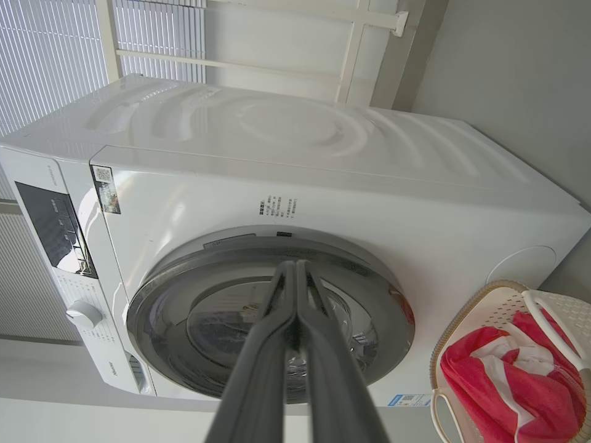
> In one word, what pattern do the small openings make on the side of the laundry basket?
Dotted
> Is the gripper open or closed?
It looks closed.
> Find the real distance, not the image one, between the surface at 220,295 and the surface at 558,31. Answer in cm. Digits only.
73.1
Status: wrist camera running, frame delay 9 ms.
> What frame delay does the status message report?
The reported frame delay is 9 ms.
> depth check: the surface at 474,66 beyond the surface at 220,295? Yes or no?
Yes.
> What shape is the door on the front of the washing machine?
The washing machine door is round.
